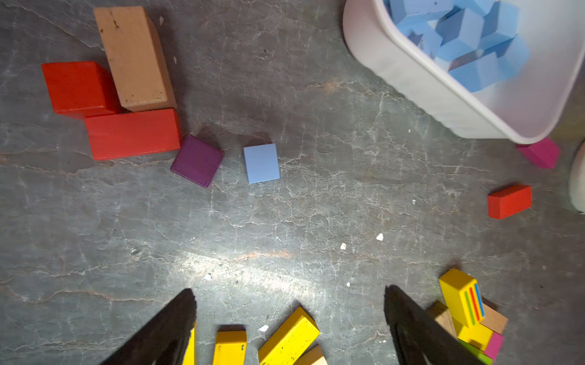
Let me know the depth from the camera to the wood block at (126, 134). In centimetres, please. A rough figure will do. That's 15 cm.
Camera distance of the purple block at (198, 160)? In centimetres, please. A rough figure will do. The purple block at (198, 160) sits about 16 cm away.
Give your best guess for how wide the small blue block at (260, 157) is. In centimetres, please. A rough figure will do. Probably around 3 cm.
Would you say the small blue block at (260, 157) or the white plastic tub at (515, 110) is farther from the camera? Probably the white plastic tub.
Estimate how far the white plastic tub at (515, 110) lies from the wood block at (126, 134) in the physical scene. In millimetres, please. roughly 392 mm
